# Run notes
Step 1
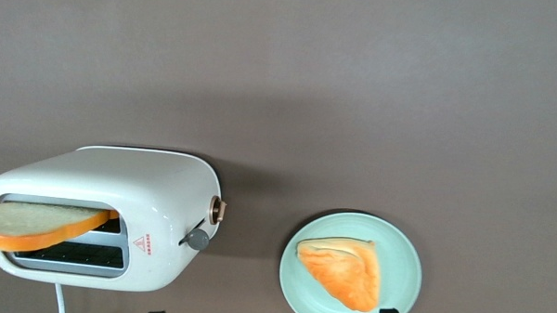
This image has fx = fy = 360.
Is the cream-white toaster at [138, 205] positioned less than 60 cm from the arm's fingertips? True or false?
true
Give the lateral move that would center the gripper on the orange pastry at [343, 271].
6.9 cm to the right
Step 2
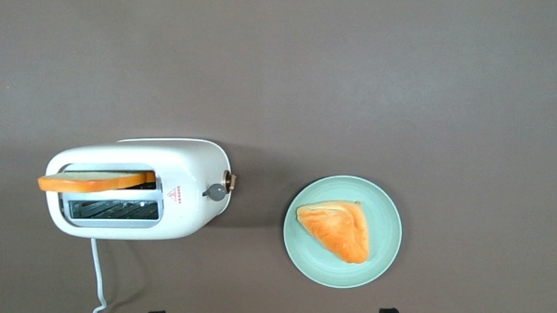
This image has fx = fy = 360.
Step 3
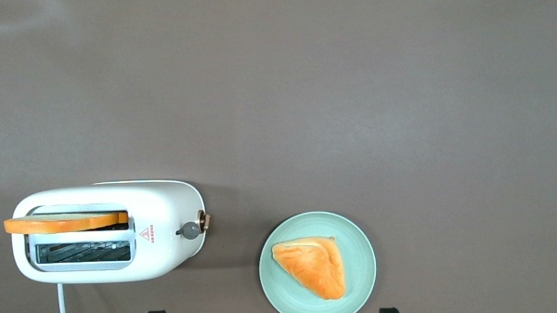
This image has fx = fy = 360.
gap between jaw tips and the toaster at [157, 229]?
36.1 cm
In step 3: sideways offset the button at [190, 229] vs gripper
14.1 cm to the left
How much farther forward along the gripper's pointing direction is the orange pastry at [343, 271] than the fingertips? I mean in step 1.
32.0 cm
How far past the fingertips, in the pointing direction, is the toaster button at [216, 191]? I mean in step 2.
33.9 cm
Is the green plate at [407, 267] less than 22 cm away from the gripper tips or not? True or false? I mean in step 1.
false
